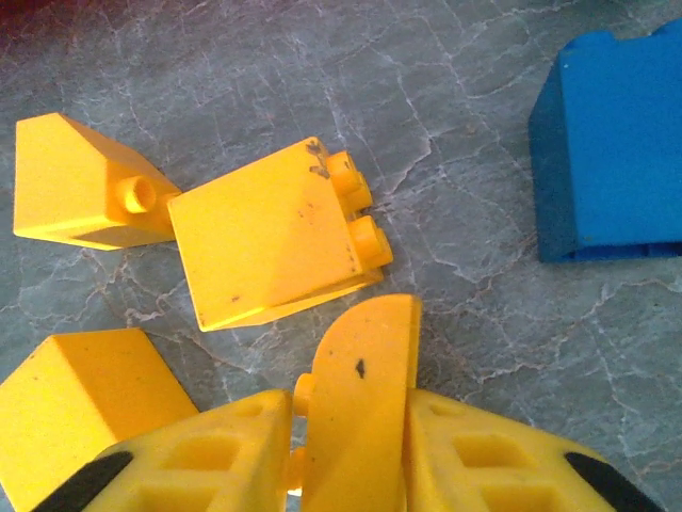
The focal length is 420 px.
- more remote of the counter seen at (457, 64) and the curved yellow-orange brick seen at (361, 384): the counter
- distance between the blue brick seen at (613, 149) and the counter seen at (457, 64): 56 millimetres
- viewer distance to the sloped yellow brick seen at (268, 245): 89 millimetres
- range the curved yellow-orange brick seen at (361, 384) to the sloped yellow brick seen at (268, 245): 34 millimetres
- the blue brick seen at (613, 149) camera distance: 75 millimetres
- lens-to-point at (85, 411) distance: 95 millimetres
